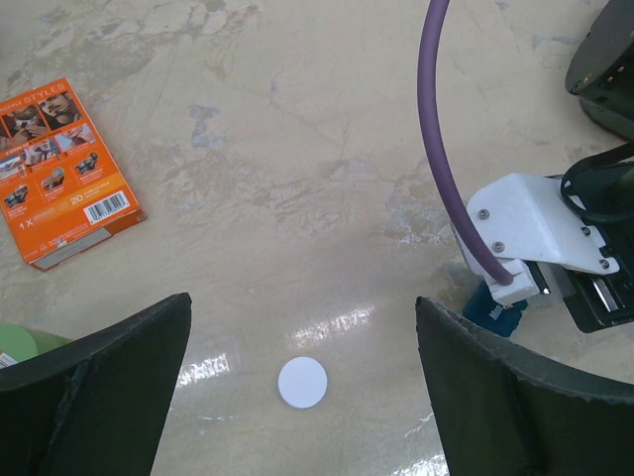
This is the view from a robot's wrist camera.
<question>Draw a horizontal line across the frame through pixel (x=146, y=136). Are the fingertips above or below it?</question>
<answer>below</answer>
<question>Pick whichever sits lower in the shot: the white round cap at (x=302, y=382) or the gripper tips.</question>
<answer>the white round cap at (x=302, y=382)</answer>
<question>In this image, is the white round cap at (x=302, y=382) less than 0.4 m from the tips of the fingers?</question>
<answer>yes</answer>
